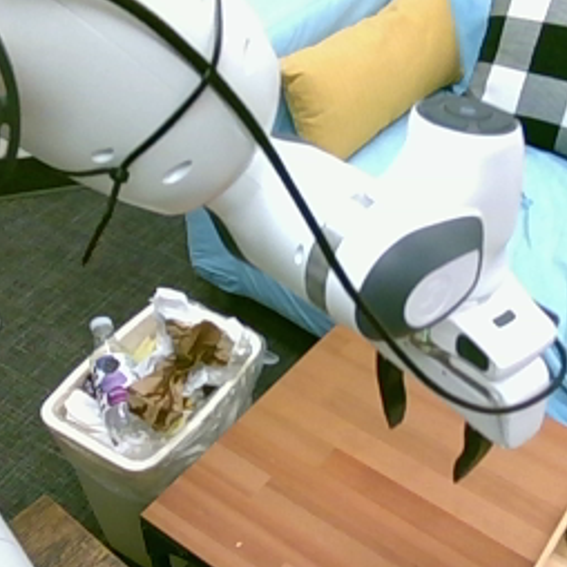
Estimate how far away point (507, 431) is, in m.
0.69
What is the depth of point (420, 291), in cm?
57.3
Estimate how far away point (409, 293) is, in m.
0.57
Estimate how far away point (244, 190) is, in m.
0.60
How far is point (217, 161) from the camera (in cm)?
39.4
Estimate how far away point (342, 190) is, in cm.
59.5
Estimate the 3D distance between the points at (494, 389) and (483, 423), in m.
0.05
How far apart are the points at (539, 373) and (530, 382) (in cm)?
1.1
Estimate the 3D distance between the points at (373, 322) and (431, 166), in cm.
10.8
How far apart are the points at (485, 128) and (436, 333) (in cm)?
16.3
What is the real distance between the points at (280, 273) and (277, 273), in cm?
0.3
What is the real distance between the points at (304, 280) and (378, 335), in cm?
6.3
